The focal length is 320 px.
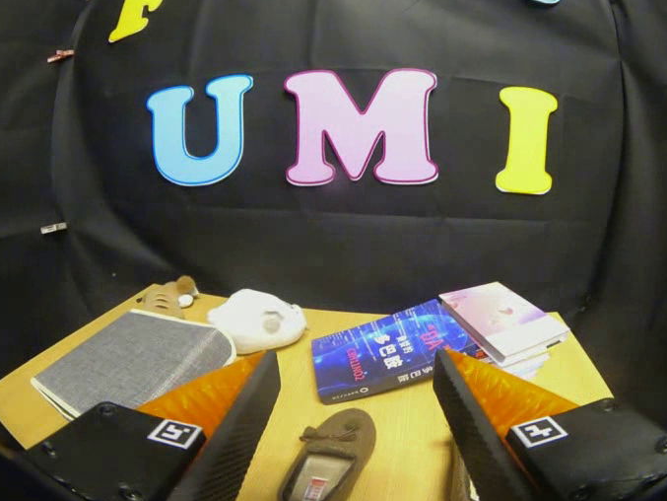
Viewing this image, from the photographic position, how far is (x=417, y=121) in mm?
677

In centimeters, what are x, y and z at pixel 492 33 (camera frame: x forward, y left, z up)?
(56.3, -39.1, 62.6)

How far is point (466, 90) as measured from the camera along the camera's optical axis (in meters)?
0.634

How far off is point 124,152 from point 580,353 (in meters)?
1.334

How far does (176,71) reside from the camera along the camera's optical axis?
2.330ft

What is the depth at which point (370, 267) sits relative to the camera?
2.700 ft

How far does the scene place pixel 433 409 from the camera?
44.0 centimetres

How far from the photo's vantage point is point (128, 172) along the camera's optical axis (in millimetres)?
842

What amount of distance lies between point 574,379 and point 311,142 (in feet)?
2.649

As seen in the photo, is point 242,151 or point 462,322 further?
point 242,151

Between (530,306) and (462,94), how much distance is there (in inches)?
22.46

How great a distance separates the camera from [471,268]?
2.594 ft

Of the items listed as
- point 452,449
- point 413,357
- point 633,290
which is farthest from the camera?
point 633,290

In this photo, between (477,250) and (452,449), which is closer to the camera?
(452,449)

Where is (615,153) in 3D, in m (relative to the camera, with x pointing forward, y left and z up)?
(0.618, -0.799, 0.299)

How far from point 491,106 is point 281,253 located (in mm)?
689

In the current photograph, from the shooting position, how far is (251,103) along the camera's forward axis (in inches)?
28.20
